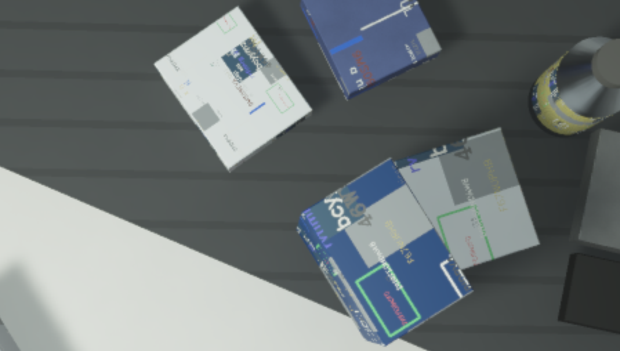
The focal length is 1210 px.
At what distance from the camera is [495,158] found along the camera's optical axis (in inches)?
34.88

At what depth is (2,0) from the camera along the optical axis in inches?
36.09

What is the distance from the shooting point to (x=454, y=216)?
34.65 inches

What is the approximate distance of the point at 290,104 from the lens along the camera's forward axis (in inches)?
34.99

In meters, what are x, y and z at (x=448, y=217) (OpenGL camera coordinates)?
(0.100, -0.031, -0.880)

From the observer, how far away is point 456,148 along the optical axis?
886 millimetres

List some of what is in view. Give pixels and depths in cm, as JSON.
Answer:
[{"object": "box", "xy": [609, 296], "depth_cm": 88.4}, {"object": "bottle", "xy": [586, 86], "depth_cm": 79.7}]

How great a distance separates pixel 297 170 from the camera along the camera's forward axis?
91.0 cm

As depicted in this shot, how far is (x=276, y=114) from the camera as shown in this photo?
88.8cm

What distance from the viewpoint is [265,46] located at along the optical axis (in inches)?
35.17
